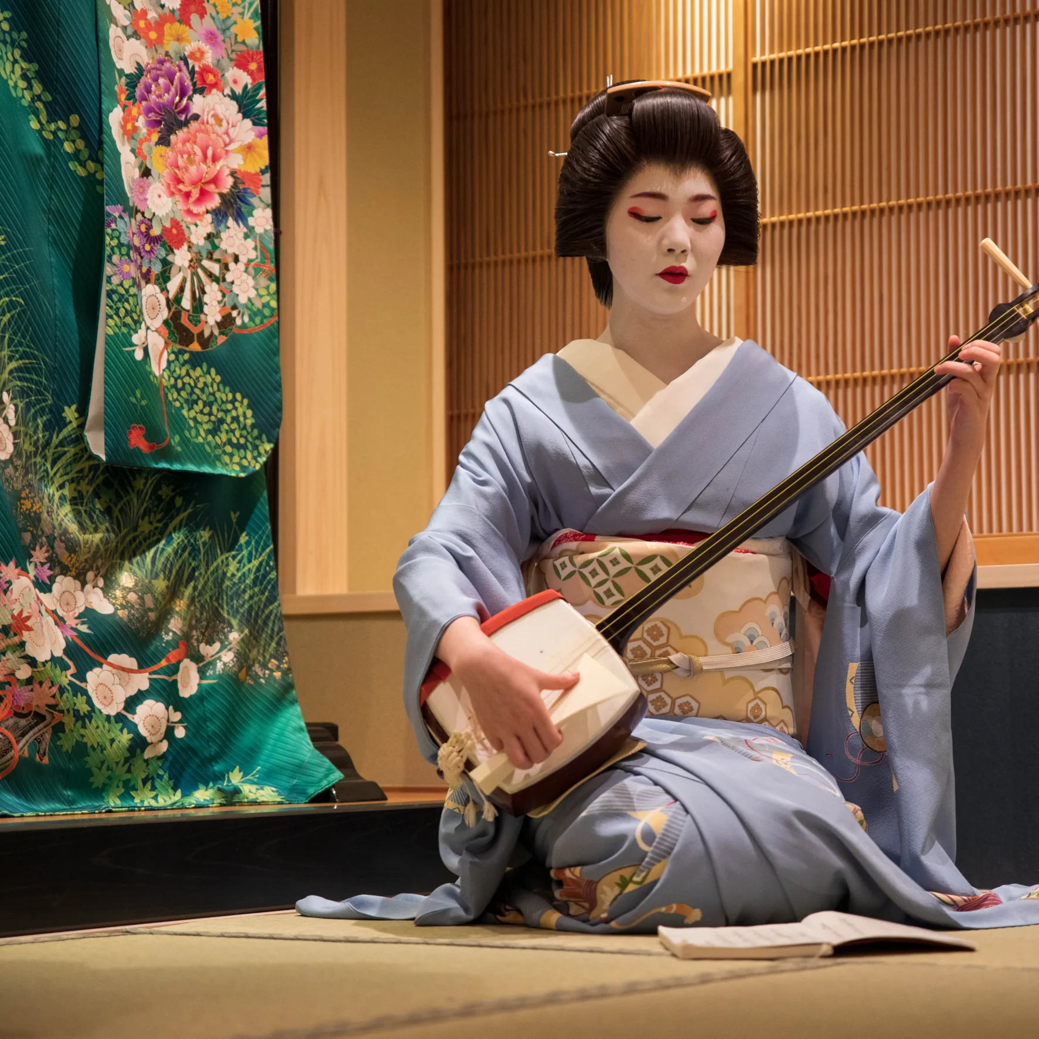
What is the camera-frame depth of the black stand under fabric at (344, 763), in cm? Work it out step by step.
Edges: (311, 799), (386, 799)
Real span across the line of sight: about 16.9 cm
Span in the image = 386 - 311 = 75 px
Focal length: about 1440 px
Distance from the camera = focal length * real span / span in the image = 1440 * 16.9 / 75 = 324.5 cm
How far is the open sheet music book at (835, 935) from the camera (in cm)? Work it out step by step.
Edges: (674, 955), (967, 941)
Real span across the line of sight: about 35.9 cm
Span in the image = sqrt((967 - 674)^2 + (955 - 941)^2) = 293 px
Distance from the camera = focal length * real span / span in the image = 1440 * 35.9 / 293 = 176.4 cm
